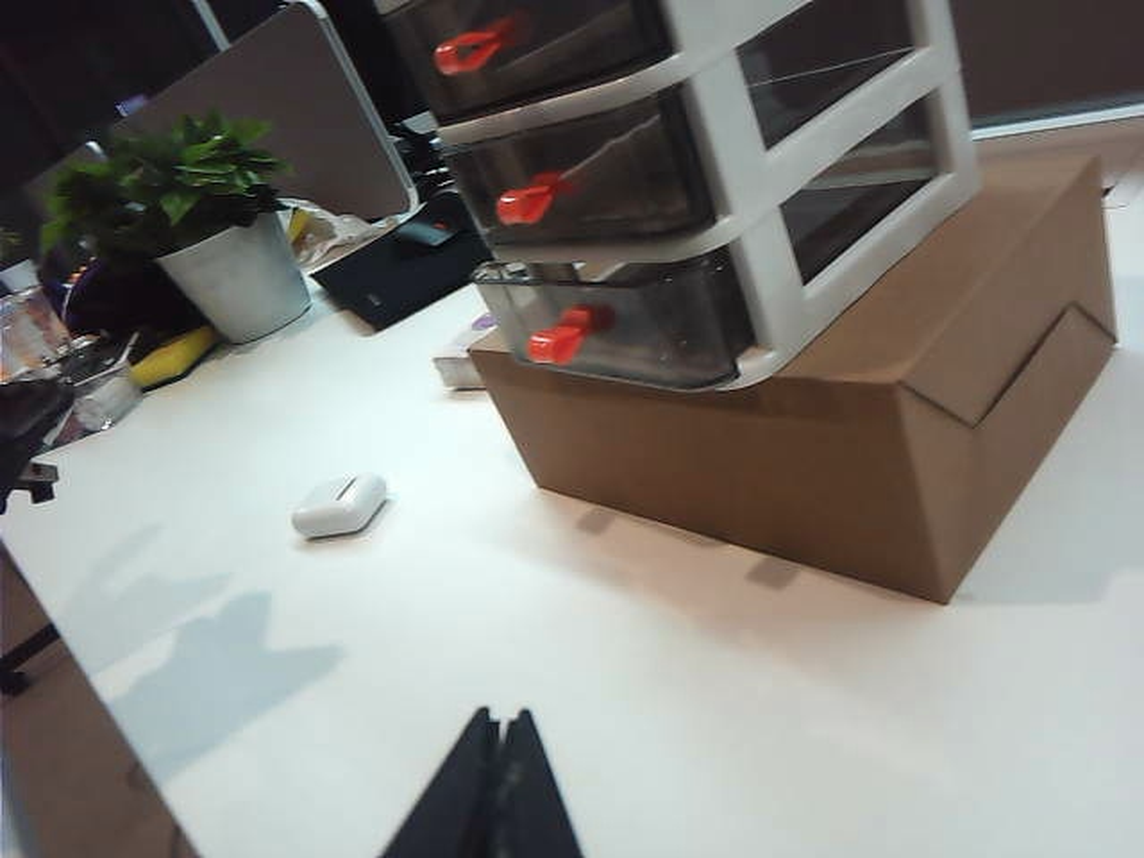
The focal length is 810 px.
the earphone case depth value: 491 mm.
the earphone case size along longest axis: 58 mm.
